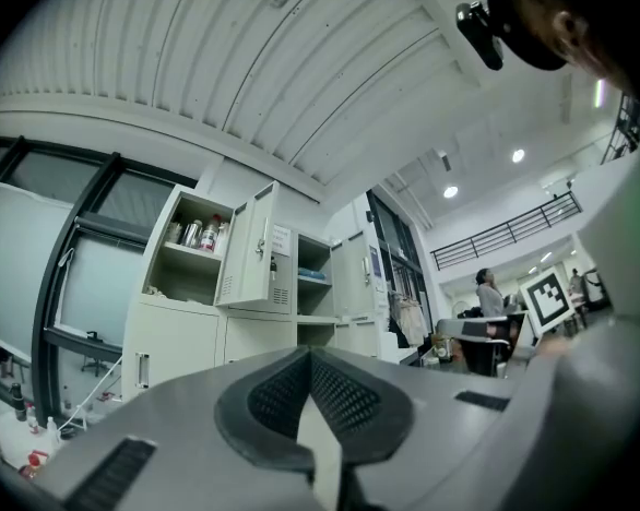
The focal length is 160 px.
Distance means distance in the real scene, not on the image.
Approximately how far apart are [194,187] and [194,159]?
0.278 meters

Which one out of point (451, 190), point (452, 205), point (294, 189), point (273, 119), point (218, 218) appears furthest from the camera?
point (452, 205)

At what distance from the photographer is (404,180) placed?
4.430 m

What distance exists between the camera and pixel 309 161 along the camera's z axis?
1610 mm

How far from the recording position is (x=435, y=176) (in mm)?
4279

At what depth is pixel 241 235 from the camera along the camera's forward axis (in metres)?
0.562

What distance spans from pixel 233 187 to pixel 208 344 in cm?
123.6

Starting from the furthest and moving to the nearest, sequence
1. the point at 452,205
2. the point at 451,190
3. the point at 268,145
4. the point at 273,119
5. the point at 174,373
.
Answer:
1. the point at 452,205
2. the point at 451,190
3. the point at 268,145
4. the point at 273,119
5. the point at 174,373

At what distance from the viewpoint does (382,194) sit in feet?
14.634

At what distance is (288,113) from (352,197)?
1.017m

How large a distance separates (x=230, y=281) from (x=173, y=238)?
334 mm

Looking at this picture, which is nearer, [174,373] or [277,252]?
[174,373]

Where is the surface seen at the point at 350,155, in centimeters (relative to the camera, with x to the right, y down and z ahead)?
(31.4, -101.8, 154.8)

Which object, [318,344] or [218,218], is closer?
[218,218]

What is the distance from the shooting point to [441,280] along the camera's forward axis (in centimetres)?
525.4

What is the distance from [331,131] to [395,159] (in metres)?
0.627

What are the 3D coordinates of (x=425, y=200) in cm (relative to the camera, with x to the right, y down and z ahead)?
(366.1, -193.6, 516.0)

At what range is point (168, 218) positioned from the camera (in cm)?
47.1

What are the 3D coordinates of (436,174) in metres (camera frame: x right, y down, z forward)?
(3.501, -2.462, 4.211)

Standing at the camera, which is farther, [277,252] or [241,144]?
[241,144]

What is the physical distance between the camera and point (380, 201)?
15.320 feet

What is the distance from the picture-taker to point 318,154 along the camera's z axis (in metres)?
1.544

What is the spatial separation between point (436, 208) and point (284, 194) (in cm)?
621.8
